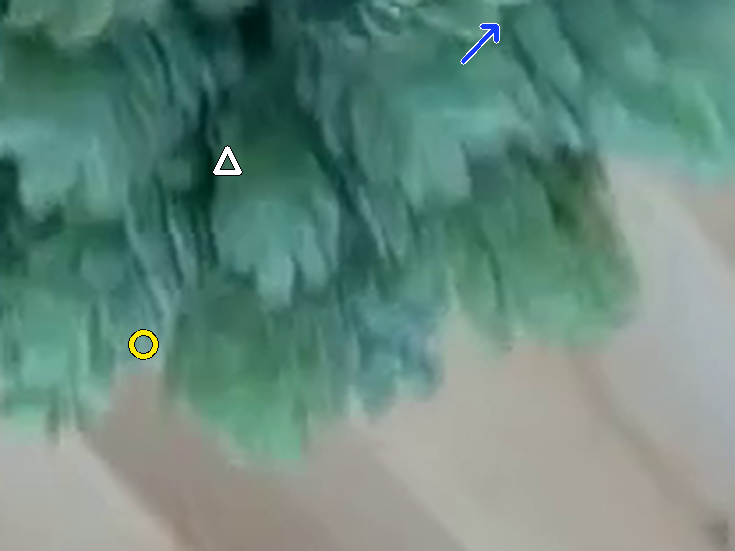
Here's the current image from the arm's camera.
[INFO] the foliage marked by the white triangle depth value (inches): 5.2
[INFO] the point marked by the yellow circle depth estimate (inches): 5.4
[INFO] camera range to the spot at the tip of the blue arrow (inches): 4.9
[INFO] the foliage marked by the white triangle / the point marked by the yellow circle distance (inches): 1.0
